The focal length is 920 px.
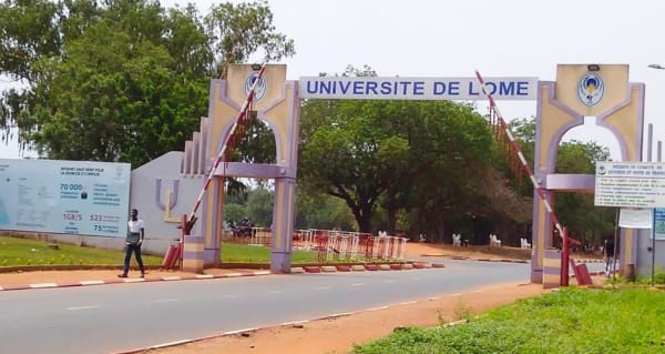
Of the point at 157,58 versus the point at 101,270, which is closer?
the point at 101,270

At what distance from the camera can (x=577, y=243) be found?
26.0 metres

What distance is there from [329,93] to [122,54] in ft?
78.5

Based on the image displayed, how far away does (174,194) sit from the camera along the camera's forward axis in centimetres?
3097

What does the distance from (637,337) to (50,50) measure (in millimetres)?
47445

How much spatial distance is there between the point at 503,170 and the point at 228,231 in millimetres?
23142

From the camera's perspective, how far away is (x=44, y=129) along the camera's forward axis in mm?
45469

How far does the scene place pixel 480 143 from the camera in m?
56.3

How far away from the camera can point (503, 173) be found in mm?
67438

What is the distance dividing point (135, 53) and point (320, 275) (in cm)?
2634

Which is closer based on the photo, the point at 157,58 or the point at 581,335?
the point at 581,335

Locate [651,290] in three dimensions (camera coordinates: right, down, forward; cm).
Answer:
(752, 267, 2166)

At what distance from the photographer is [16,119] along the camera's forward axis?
53062mm

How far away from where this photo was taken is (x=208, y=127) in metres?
30.2

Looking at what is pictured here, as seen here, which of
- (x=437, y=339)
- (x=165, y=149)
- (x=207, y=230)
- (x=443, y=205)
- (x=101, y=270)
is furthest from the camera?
(x=443, y=205)

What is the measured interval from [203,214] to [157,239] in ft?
8.71

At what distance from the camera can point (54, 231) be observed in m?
31.0

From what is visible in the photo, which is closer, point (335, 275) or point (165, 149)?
point (335, 275)

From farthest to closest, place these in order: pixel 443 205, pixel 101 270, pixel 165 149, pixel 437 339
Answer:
1. pixel 443 205
2. pixel 165 149
3. pixel 101 270
4. pixel 437 339

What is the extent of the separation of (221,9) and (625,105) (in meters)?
33.3

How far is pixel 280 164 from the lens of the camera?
29.4m

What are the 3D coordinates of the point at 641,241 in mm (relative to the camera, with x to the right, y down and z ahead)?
(9040, 1883, 26859)

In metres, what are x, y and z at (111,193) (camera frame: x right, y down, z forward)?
(-7.36, 0.55, 30.53)
